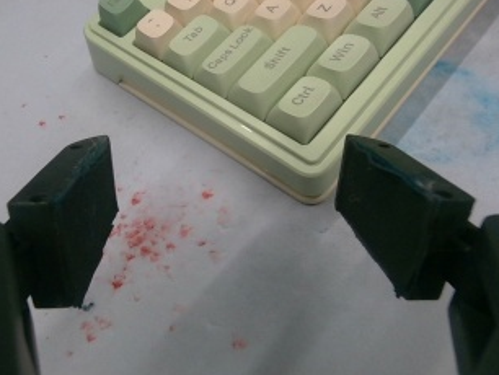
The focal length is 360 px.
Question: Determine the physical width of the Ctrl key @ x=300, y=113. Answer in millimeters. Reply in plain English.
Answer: The span of the Ctrl key @ x=300, y=113 from edge to edge is 23 millimeters.

